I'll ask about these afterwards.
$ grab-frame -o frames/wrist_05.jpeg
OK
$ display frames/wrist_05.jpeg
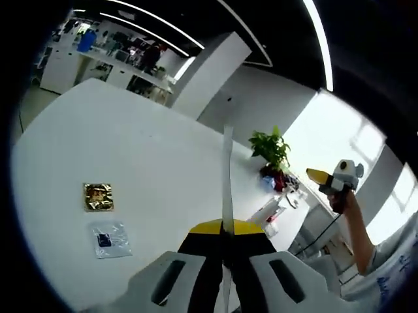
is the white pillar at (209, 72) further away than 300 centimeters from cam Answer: No
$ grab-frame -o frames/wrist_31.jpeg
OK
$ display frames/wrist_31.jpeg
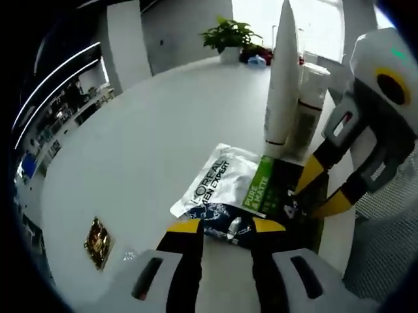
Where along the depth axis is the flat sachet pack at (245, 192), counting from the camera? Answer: The image puts the flat sachet pack at (245, 192) at a depth of 14.6 centimeters.
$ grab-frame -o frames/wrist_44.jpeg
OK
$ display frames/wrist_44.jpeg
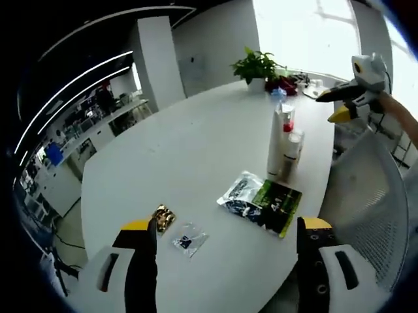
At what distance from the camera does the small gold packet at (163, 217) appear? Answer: In this image, the depth of the small gold packet at (163, 217) is roughly 28.3 centimeters.
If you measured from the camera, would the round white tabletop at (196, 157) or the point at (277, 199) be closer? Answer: Of the round white tabletop at (196, 157) and the point at (277, 199), nearest the camera position is the point at (277, 199).
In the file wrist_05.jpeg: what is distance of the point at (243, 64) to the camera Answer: The z-distance from the camera to the point at (243, 64) is 315.9 centimeters.
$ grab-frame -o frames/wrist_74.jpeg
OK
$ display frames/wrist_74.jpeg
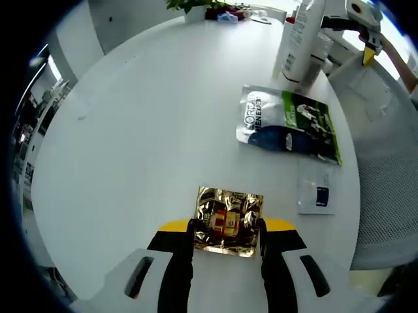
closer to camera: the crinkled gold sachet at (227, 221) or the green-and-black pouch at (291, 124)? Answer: Of the crinkled gold sachet at (227, 221) and the green-and-black pouch at (291, 124), the lower depth value goes to the crinkled gold sachet.
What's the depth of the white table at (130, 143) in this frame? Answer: The white table at (130, 143) appears at a camera distance of 15.8 centimeters.
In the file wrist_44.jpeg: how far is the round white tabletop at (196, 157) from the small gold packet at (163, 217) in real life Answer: Going straight from the small gold packet at (163, 217) to the round white tabletop at (196, 157) covers 22.2 centimeters.
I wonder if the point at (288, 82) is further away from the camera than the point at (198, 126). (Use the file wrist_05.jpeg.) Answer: Yes
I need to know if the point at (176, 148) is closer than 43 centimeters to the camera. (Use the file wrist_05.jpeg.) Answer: No
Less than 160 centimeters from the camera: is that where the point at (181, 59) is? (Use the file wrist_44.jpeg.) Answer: No
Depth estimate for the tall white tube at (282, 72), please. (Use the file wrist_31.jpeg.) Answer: The camera's distance to the tall white tube at (282, 72) comes out to 8.9 centimeters.
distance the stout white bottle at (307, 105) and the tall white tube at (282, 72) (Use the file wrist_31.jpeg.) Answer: The vector from the stout white bottle at (307, 105) to the tall white tube at (282, 72) has a length of 4.5 centimeters.
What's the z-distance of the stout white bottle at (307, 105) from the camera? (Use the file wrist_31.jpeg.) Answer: The stout white bottle at (307, 105) appears at a camera distance of 11.1 centimeters.
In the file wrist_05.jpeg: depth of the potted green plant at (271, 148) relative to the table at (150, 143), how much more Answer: The depth of the potted green plant at (271, 148) minus the depth of the table at (150, 143) comes out to 56.7 centimeters.
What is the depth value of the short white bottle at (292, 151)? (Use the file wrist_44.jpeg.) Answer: Seen from the camera, the short white bottle at (292, 151) lies at a depth of 24.7 centimeters.
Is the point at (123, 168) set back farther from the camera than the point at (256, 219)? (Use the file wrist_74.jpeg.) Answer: Yes
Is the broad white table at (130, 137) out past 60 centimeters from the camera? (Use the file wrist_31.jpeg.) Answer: No
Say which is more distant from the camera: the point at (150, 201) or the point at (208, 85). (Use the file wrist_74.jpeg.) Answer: Of the point at (150, 201) and the point at (208, 85), the more distant from the viewpoint is the point at (208, 85).
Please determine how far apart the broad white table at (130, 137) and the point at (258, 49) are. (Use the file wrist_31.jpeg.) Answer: The Euclidean distance from the broad white table at (130, 137) to the point at (258, 49) measures 92.2 centimeters.
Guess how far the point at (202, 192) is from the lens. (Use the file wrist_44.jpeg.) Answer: The point at (202, 192) has a depth from the camera of 32.9 centimeters.
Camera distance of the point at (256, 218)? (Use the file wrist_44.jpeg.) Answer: In camera coordinates, the point at (256, 218) has a depth of 25.2 centimeters.
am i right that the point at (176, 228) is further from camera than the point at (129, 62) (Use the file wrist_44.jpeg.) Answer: No
